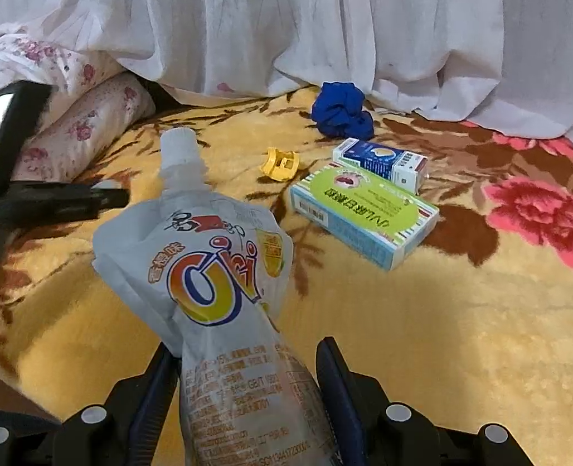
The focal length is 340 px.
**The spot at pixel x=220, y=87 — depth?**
64.7 cm

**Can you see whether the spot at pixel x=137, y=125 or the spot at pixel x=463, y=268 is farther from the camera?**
the spot at pixel x=137, y=125

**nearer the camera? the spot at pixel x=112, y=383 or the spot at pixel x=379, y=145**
the spot at pixel x=112, y=383

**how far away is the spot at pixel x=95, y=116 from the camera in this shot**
54.7 cm

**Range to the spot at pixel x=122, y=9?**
48.5 cm

